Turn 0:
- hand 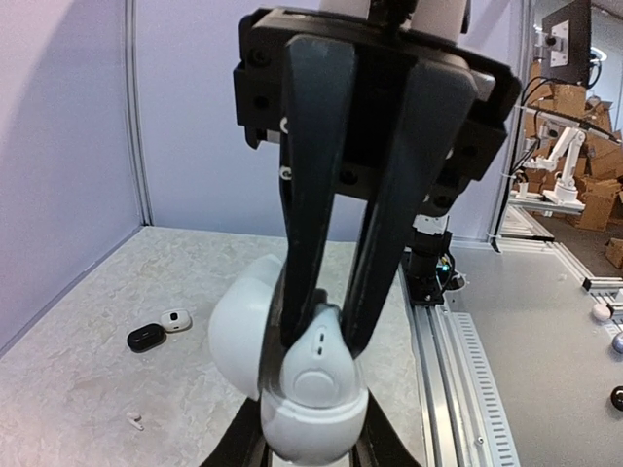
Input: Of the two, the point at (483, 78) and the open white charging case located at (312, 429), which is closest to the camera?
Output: Of the point at (483, 78) and the open white charging case located at (312, 429), the shallower in depth is the open white charging case located at (312, 429).
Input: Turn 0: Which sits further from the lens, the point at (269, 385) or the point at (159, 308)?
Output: Between the point at (159, 308) and the point at (269, 385), the one lying at greater depth is the point at (159, 308).
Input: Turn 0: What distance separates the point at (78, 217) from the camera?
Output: Measured from the camera, the point at (78, 217) is 25.9 inches away.
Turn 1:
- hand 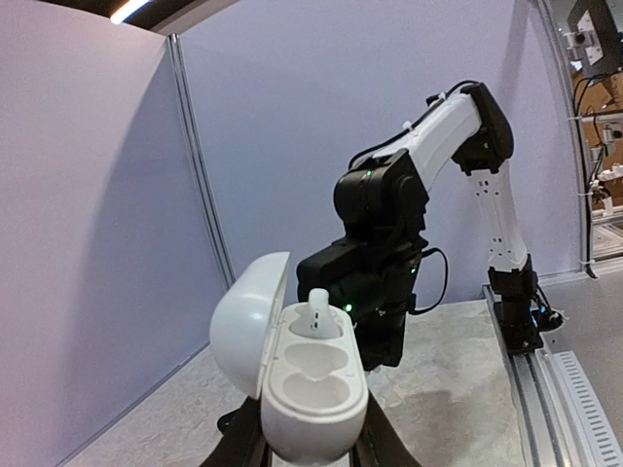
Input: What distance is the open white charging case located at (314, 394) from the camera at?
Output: Judging by eye, the open white charging case located at (314, 394) is 2.5 inches from the camera.
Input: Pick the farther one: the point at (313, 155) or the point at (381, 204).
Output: Of the point at (313, 155) and the point at (381, 204), the one farther from the camera is the point at (313, 155).
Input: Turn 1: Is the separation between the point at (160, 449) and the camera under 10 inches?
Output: Nope
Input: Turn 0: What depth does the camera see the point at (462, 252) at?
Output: Measured from the camera, the point at (462, 252) is 31.1 inches away.
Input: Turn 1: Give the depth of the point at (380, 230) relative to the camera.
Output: Measured from the camera, the point at (380, 230) is 11.6 inches away.
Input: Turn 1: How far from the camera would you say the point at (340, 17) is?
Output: The distance from the camera to the point at (340, 17) is 28.8 inches.
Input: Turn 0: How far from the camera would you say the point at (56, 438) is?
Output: Judging by eye, the point at (56, 438) is 11.5 inches from the camera.
